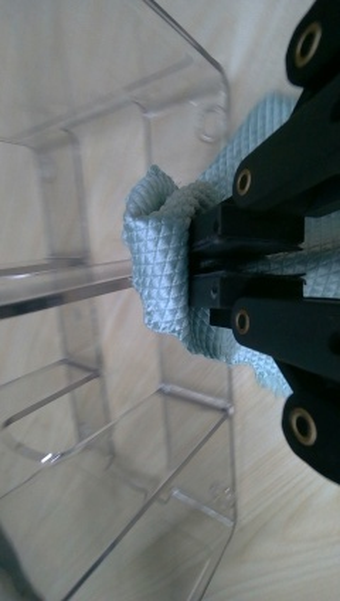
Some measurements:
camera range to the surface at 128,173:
17 cm
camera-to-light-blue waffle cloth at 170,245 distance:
9 cm
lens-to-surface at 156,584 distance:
24 cm
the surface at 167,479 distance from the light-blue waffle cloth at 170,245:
18 cm
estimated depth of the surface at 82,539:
30 cm
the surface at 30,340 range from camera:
27 cm
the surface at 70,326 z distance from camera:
23 cm
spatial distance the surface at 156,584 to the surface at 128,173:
30 cm
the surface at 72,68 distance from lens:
18 cm
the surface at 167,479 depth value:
21 cm
